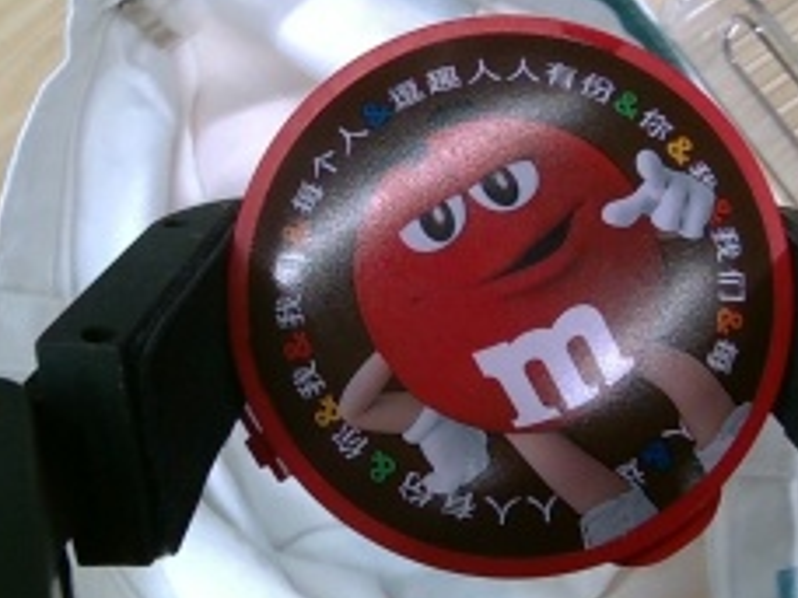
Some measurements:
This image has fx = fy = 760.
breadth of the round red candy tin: 7cm
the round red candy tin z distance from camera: 9cm
